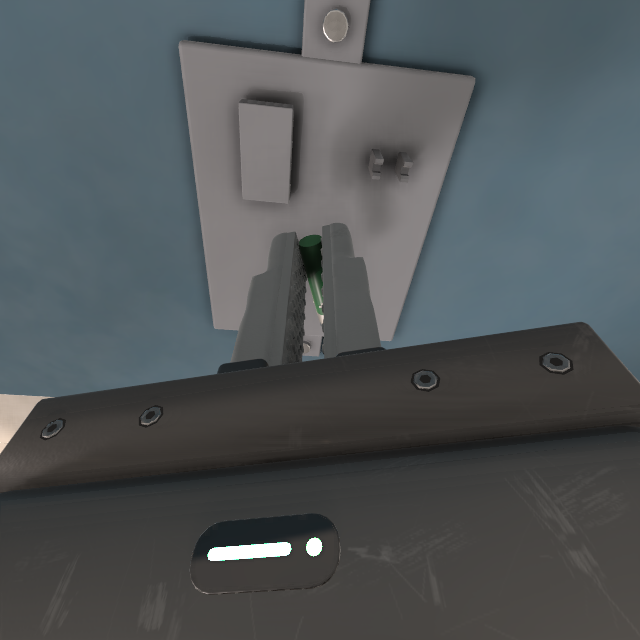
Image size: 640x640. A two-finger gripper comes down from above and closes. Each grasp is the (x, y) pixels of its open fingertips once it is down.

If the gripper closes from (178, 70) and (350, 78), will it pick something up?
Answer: No

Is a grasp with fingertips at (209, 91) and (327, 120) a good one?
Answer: Yes

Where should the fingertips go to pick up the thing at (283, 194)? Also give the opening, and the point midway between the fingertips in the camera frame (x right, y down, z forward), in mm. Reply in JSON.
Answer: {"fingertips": [[216, 146], [316, 158]], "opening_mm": 45, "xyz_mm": [-24, -75, 160]}

